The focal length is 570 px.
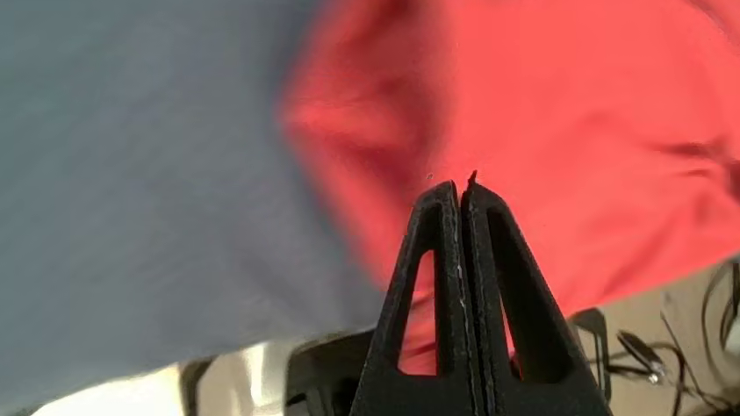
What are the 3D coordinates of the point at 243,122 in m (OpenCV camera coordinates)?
(-0.044, -0.030, 0.205)

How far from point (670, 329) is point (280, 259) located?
1012mm

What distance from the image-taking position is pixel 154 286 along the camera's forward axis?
21.2 cm

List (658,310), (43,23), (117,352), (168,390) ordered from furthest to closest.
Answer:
(658,310) > (168,390) > (117,352) > (43,23)

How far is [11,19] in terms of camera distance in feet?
0.577

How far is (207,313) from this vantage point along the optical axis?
0.226 m

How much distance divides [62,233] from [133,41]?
0.219 feet

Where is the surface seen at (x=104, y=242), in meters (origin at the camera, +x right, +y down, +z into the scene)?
(-0.090, 0.012, 0.199)

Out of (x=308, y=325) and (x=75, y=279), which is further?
(x=308, y=325)

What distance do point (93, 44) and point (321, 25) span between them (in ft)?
0.241

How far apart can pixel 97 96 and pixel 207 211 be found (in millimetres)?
51

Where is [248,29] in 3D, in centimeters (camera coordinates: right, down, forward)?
(-4.1, -6.1, 19.9)

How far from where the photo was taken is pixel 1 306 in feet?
0.646

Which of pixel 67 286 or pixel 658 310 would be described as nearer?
pixel 67 286

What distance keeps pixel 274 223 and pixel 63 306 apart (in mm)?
77

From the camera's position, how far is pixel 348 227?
0.771 ft

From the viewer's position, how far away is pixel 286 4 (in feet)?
0.662

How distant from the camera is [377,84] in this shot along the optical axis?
0.207 m

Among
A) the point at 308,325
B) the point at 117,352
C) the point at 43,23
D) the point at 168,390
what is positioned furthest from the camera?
the point at 168,390

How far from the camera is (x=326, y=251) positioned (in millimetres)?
237

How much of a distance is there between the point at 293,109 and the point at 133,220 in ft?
0.220

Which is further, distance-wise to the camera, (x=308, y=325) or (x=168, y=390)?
(x=168, y=390)

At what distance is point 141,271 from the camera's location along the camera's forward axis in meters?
0.208
